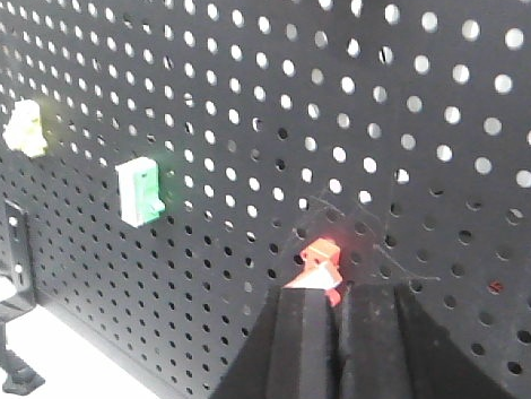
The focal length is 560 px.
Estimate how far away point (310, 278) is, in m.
0.251
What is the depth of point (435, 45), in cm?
21.0
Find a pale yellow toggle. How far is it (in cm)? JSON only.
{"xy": [26, 128], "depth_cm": 37.8}
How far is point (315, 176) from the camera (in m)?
0.258
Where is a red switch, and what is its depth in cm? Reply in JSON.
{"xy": [320, 265], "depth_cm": 25.5}
